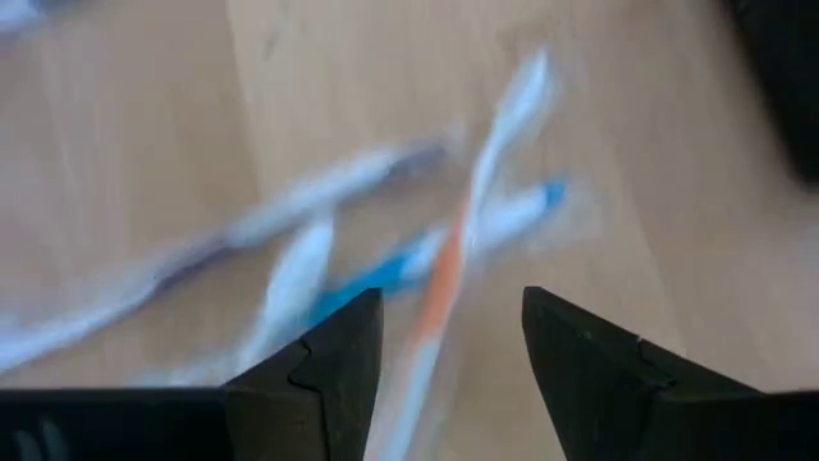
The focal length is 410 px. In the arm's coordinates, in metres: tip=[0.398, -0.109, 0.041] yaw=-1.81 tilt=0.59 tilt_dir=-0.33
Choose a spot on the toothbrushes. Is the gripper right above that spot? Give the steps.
Toothbrushes: pixel (442, 261)
Spot straight below the gripper: (434, 309)
Gap right in the picture ≈ 0.003 m
Gap up in the picture ≈ 0.017 m
Picture right, in the arm's axes = (cos(yaw), sin(yaw)) = (cos(-1.81), sin(-1.81)) = (-0.237, -0.972)
Picture up, in the arm's axes = (-sin(yaw), cos(yaw)) = (0.972, -0.237)
Move = gap right × picture right + gap up × picture up = 0.003 × (-0.237, -0.972) + 0.017 × (0.972, -0.237) = (0.016, -0.007) m
New position = tip + move = (0.398, -0.109) + (0.016, -0.007) = (0.414, -0.116) m
Length of the move = √(0.016² + (-0.007)²) = 0.017 m
Lined up (within 0.02 m)? 0.017 < 0.02, so yes
